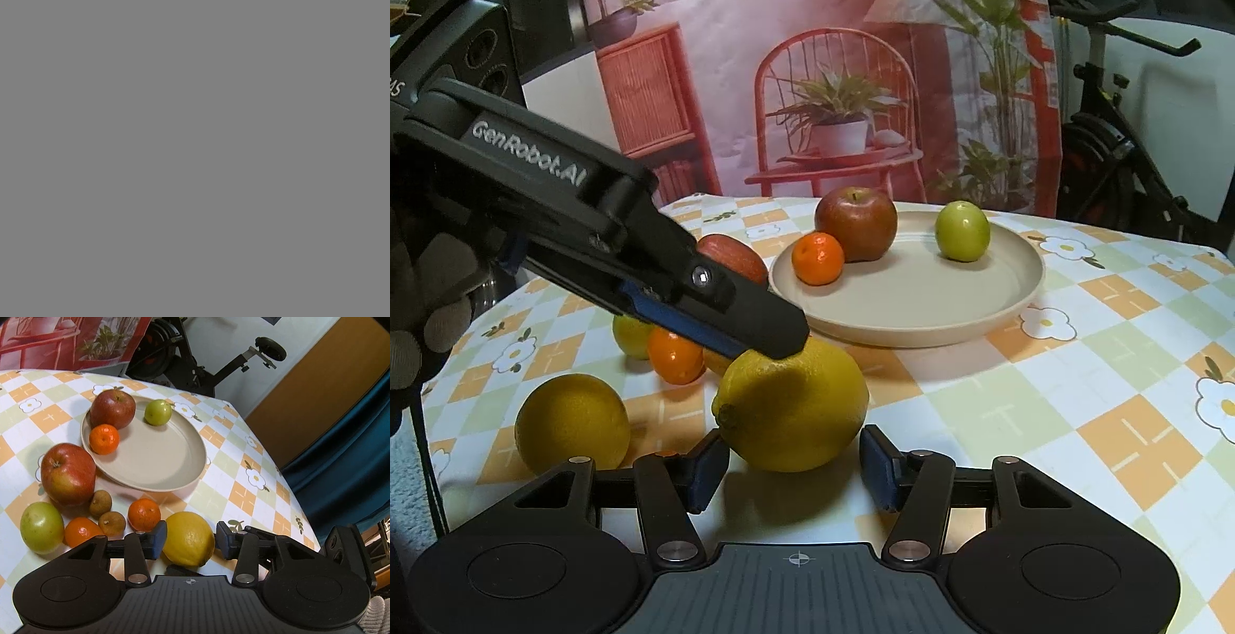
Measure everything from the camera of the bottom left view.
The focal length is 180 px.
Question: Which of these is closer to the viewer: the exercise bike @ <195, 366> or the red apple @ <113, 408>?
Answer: The red apple.

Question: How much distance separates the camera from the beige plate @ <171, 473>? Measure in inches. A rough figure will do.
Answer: About 10 inches.

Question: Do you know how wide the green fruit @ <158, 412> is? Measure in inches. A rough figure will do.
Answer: About 2 inches.

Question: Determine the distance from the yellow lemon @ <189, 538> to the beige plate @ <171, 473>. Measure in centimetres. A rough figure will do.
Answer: About 13 centimetres.

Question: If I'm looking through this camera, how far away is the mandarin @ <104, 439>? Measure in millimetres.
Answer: About 197 millimetres.

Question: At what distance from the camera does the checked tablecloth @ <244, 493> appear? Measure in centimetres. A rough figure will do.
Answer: About 33 centimetres.

